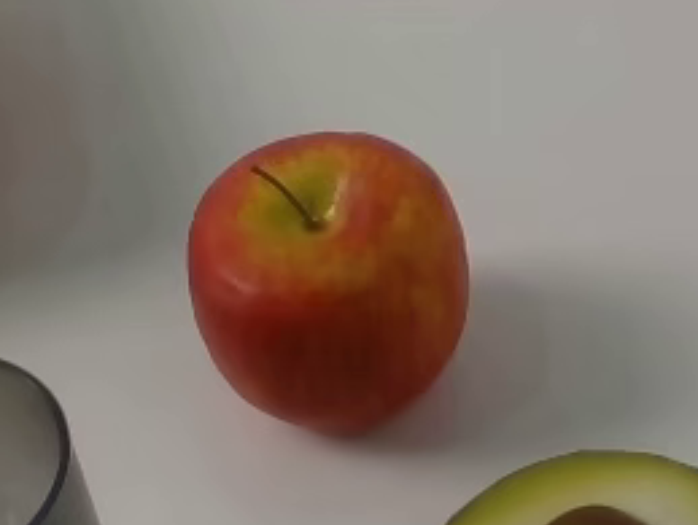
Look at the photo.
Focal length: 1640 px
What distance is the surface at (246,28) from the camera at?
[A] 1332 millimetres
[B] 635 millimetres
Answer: [B] 635 millimetres
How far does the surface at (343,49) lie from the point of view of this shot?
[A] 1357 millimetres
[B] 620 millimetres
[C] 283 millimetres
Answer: [B] 620 millimetres
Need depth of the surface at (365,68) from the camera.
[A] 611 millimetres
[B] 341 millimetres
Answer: [A] 611 millimetres
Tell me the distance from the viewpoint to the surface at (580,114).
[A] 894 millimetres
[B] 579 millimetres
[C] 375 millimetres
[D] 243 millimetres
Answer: [B] 579 millimetres
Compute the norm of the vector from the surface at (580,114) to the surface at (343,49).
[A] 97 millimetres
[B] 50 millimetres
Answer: [A] 97 millimetres
